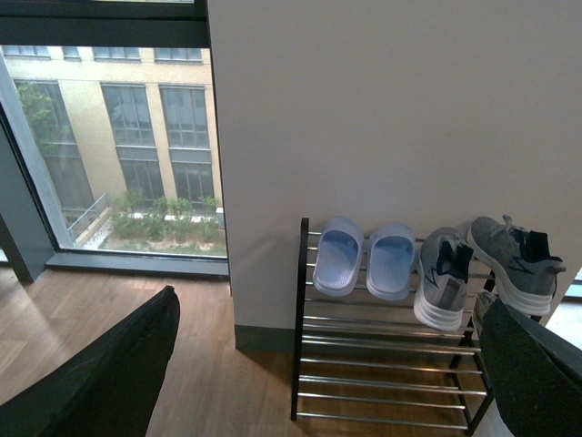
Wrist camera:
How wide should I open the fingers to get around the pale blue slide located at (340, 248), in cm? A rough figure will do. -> 9
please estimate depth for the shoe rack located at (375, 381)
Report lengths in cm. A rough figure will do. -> 97
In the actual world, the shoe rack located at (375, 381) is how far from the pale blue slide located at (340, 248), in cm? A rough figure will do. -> 46
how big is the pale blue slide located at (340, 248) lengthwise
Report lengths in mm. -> 156
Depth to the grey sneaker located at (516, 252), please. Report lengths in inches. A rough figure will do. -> 23
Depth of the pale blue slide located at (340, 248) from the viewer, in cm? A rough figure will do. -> 74
